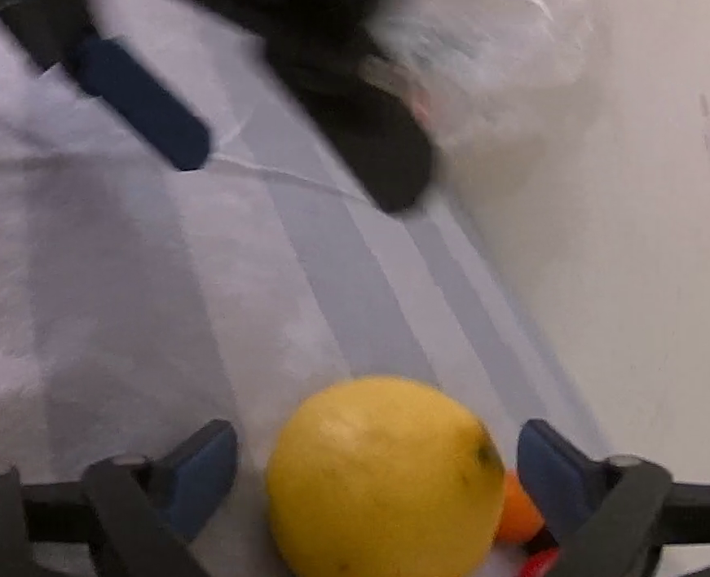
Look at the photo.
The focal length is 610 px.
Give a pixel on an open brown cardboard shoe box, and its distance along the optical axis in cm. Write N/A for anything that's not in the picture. N/A
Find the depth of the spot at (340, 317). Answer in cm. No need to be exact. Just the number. 23
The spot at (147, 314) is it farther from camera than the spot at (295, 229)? no
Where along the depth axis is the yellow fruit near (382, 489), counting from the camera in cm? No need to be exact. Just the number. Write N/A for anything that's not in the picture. 12
